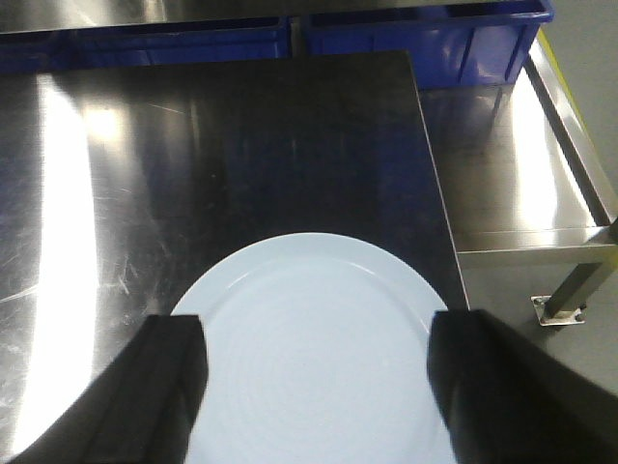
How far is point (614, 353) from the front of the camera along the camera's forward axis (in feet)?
3.549

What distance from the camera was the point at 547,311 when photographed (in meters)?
1.055

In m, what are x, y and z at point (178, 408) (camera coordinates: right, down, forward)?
(-0.025, 0.036, 0.092)

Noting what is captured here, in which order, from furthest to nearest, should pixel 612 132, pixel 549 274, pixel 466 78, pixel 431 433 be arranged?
pixel 612 132 → pixel 549 274 → pixel 466 78 → pixel 431 433

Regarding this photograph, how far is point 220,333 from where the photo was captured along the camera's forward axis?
0.308m

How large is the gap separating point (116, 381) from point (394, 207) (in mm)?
296

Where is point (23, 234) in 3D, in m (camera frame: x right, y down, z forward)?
(-0.214, 0.013, 0.364)

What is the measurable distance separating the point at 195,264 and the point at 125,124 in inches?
6.65

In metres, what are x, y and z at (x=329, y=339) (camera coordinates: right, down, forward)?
(0.014, 0.077, 0.302)

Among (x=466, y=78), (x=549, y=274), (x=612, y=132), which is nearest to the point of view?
(x=466, y=78)

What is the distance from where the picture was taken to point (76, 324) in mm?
319

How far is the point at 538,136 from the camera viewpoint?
3.191ft

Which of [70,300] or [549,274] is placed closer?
[70,300]

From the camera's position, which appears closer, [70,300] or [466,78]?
[70,300]

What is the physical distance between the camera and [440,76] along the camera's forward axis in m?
1.054

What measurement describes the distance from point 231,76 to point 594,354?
3.433ft

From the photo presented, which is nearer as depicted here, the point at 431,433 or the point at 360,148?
the point at 431,433

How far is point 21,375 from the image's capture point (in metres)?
0.301

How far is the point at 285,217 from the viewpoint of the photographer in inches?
14.33

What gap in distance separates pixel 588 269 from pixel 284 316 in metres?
0.772

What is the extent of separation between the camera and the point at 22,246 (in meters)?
0.358

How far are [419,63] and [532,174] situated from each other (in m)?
0.325

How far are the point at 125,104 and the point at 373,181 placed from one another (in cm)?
24.4
